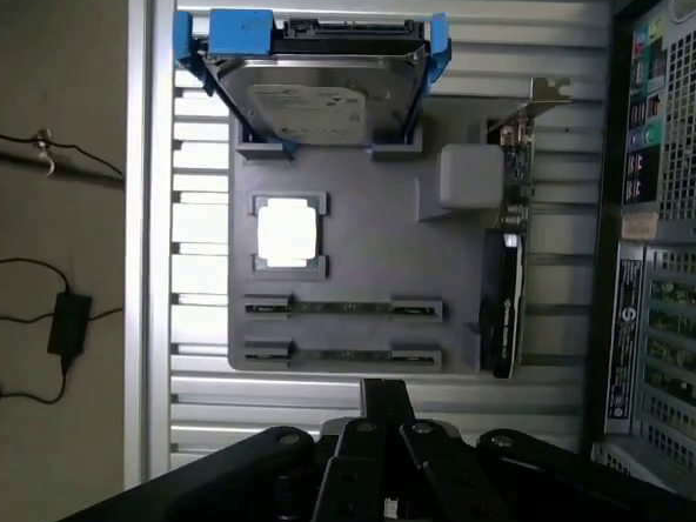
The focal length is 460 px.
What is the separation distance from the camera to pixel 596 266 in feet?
1.109

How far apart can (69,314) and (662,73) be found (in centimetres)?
133.1

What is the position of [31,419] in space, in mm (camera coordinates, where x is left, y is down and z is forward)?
(861, 430, 1240)

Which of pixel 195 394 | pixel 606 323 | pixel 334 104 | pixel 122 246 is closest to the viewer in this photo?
pixel 334 104

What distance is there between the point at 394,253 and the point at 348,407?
126 millimetres

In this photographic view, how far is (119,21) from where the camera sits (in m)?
1.205

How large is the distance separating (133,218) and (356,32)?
0.243m

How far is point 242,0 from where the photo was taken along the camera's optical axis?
1.158 ft

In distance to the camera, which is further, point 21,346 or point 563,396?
point 21,346

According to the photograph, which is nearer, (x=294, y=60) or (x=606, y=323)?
(x=294, y=60)

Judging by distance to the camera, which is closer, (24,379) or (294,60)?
(294,60)

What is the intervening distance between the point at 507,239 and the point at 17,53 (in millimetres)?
1463

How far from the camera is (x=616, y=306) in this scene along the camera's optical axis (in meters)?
0.337

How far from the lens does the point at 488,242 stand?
1.006 feet

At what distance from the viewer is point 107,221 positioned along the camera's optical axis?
1202 mm

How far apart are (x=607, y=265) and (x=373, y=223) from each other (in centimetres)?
17.4

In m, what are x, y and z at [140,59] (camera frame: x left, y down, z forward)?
(0.160, -0.155, 0.353)

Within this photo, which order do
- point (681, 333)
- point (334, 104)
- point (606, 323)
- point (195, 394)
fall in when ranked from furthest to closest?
point (195, 394) → point (606, 323) → point (681, 333) → point (334, 104)

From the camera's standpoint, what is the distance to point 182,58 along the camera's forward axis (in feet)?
0.651

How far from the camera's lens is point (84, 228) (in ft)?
3.956

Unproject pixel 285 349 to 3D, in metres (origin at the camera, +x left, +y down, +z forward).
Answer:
(0.045, 0.064, 0.332)

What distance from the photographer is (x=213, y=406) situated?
0.365 metres

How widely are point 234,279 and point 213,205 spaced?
6.0 cm
